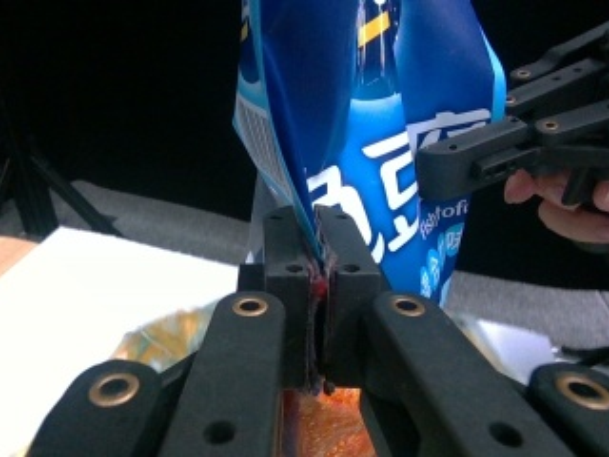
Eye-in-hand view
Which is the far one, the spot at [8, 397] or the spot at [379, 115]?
That would be the spot at [8, 397].

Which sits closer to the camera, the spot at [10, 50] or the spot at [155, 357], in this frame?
The spot at [155, 357] is closest.

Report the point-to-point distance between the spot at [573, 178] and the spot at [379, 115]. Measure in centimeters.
Around 10.9cm.

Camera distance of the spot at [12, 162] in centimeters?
The camera is 115.7cm from the spot at [12, 162].

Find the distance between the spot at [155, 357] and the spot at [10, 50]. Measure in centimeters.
I'd say 120.6cm.

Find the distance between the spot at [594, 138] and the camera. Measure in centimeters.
Approximately 16.4cm.

